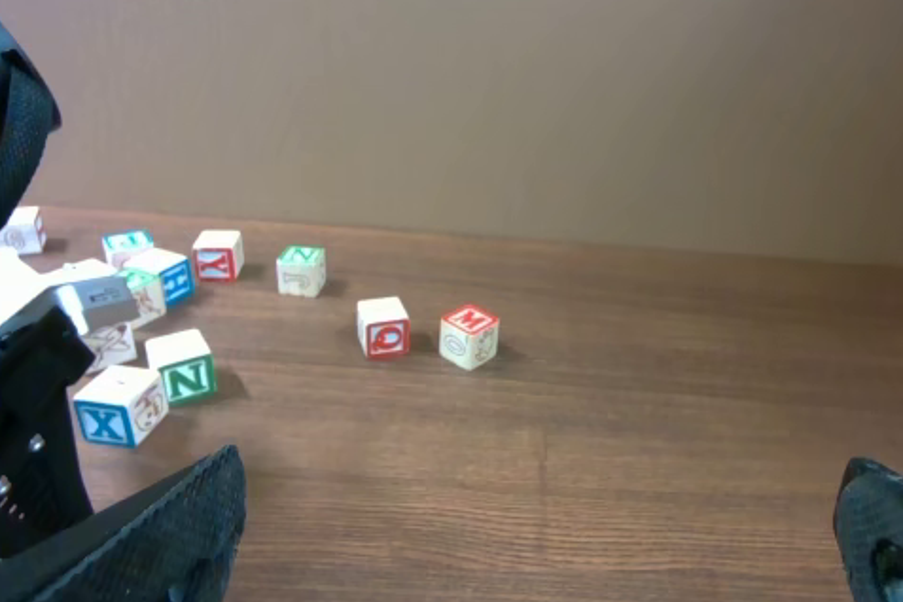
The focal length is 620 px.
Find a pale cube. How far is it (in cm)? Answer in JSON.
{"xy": [120, 402], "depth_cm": 31.7}
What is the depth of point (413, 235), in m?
0.617
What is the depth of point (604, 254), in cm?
62.7
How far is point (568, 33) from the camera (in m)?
0.556
